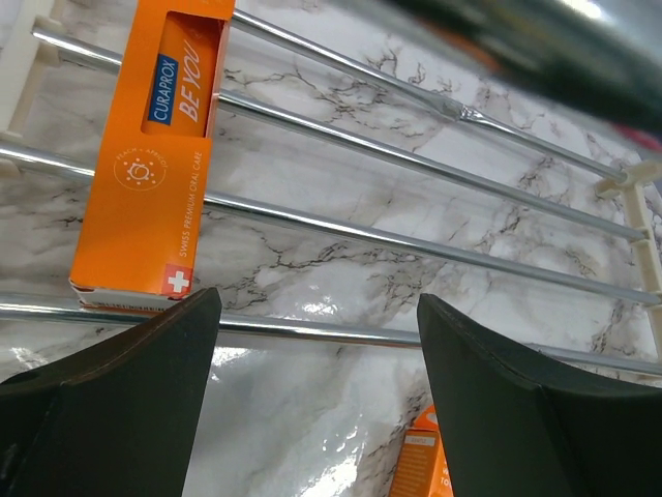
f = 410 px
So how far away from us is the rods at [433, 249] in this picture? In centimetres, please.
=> ~27.3cm
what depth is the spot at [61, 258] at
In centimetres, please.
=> ~17.4cm
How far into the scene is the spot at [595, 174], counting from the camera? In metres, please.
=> ~0.405m
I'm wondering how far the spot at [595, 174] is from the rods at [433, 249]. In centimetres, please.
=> ~24.9cm
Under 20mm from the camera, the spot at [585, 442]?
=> No
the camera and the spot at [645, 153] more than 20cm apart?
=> Yes
